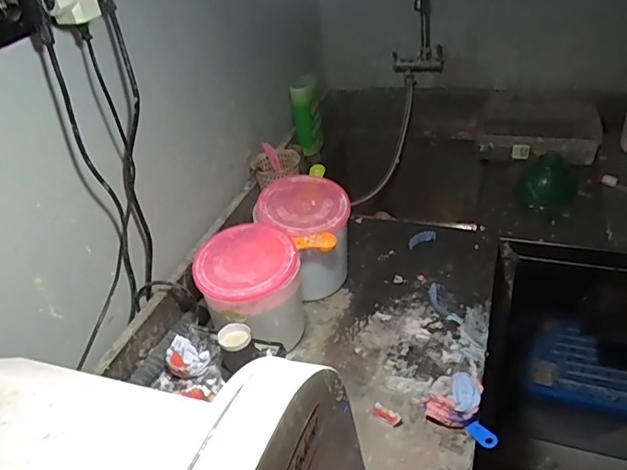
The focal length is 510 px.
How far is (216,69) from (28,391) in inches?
27.24

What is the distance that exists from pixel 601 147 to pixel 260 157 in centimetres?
75.8

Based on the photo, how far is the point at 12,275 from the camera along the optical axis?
1.948ft

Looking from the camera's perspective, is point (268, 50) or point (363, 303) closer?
point (363, 303)

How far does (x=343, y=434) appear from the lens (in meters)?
0.410

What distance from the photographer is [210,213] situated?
98.7cm

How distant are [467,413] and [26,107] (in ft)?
2.173

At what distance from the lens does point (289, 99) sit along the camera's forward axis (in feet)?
3.780

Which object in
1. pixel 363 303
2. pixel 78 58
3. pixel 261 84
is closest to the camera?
pixel 78 58

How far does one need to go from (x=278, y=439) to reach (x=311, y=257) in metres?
0.527

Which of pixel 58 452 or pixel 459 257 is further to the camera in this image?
pixel 459 257

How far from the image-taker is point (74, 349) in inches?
26.67

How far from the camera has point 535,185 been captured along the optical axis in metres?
1.045

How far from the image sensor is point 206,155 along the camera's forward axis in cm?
94.4

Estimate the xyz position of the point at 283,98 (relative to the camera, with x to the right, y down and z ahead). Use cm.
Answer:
(-6.8, -30.7, 113.8)

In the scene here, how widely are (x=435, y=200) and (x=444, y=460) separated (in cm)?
86.4

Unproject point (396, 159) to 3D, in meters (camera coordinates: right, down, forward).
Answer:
(0.219, -0.198, 1.329)

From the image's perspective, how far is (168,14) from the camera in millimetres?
884

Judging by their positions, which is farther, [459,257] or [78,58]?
[459,257]

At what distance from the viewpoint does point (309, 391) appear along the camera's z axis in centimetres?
34.0

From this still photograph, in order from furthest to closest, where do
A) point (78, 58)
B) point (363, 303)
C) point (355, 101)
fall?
point (355, 101) > point (363, 303) > point (78, 58)

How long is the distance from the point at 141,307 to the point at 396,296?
0.431 metres

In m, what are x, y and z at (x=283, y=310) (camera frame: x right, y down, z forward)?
(-0.044, 0.111, 0.742)
